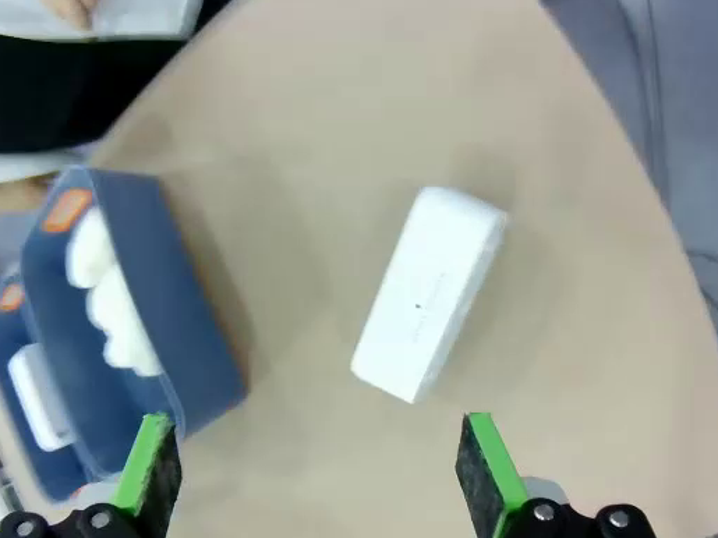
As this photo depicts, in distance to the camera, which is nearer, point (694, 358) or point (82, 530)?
point (82, 530)

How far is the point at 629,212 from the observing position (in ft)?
1.034

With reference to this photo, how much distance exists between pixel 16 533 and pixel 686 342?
366 mm

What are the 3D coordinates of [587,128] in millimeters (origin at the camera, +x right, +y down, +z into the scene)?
(162, -101, 328)

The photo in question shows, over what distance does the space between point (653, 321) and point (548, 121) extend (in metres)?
0.161

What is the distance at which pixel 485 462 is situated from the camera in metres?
0.115

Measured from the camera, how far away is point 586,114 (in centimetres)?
32.8

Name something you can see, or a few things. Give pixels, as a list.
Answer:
- digital clock (428, 294)
- worktop (333, 124)
- table (374, 81)

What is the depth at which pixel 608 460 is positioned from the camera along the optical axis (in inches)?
13.27

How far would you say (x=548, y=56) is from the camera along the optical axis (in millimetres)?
339

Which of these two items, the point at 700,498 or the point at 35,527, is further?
the point at 700,498

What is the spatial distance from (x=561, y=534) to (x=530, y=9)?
0.370 metres

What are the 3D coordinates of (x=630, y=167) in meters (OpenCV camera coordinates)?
(0.186, -0.071, 0.311)

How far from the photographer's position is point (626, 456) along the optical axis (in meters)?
0.328

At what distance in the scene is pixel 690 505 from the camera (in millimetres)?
293

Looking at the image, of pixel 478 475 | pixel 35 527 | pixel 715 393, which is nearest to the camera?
pixel 35 527

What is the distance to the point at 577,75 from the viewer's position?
0.327 m

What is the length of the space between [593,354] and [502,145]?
0.558 feet
